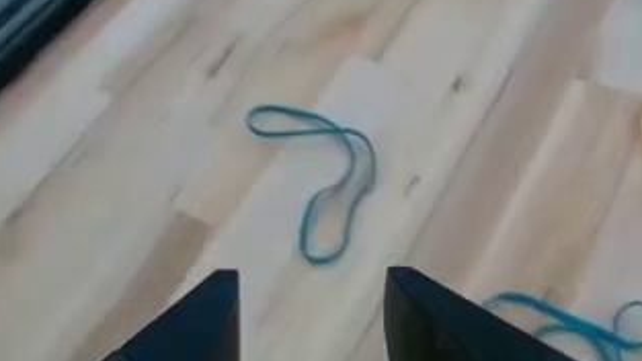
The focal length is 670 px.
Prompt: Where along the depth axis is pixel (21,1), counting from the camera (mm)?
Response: 2126mm

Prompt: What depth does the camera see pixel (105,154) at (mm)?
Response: 417mm

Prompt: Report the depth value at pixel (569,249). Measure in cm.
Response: 33.6cm

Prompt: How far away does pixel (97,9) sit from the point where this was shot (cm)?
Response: 51.4cm

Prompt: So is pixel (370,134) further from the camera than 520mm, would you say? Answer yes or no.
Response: No

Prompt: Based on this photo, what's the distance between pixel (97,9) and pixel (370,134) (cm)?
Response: 26.1cm

